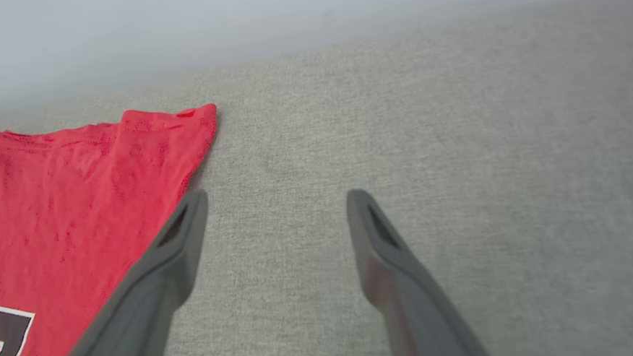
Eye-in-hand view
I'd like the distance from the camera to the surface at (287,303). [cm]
About 17.9 centimeters.
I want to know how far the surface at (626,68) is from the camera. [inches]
The surface at (626,68) sits about 9.0 inches away.
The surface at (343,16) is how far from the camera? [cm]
Estimated at 43.0 centimeters.
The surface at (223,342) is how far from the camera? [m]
Somewhere near 0.173 meters.
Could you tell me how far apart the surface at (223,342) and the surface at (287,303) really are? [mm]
Close to 38 millimeters.
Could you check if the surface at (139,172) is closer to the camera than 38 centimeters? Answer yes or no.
yes
